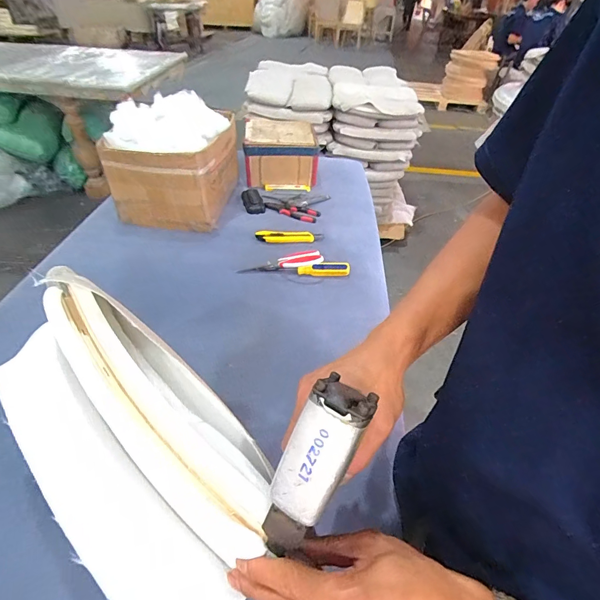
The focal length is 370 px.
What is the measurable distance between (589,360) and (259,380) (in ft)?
1.56

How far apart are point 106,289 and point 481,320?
0.68 metres

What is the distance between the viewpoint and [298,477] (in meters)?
0.24

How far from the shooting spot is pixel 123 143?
818 millimetres

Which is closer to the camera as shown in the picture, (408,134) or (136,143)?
(136,143)

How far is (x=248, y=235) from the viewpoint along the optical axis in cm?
91.8

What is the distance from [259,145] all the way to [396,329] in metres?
0.86

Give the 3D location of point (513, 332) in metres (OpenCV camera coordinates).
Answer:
(0.149, 0.023, 0.256)

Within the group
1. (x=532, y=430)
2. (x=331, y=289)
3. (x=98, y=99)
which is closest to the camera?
(x=532, y=430)

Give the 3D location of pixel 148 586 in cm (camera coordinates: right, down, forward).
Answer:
(-12.2, 23.1, 29.5)

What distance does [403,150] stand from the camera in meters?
1.90

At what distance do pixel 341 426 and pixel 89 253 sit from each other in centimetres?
79.4

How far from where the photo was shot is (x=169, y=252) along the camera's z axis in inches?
32.74

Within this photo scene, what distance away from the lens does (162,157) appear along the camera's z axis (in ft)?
2.59

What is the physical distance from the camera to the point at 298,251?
2.791 feet

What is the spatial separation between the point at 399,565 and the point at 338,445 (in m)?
0.09

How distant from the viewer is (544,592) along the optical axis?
0.785 feet

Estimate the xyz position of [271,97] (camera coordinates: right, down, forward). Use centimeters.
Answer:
(-14.5, -102.3, 185.1)

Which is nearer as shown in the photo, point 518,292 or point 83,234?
point 518,292

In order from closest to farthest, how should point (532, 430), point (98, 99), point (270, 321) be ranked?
1. point (532, 430)
2. point (270, 321)
3. point (98, 99)

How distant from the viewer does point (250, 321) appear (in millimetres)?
694

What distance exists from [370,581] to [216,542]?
119 mm

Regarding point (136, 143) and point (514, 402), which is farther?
point (136, 143)
